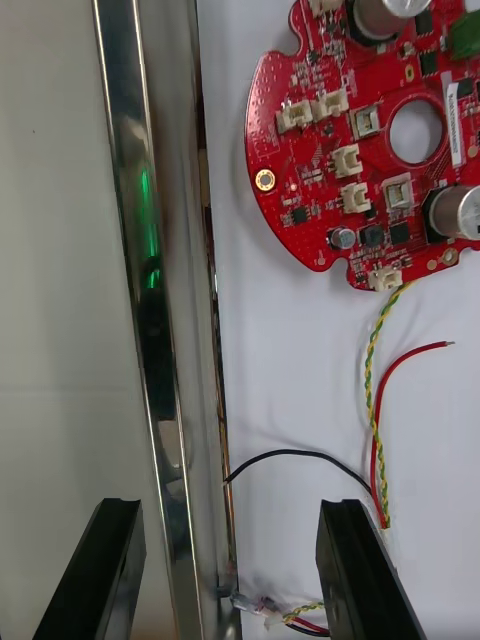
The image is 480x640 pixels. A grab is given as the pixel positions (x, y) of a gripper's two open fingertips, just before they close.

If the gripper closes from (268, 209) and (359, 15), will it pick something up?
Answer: No

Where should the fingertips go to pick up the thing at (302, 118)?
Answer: [[237, 134], [378, 91]]

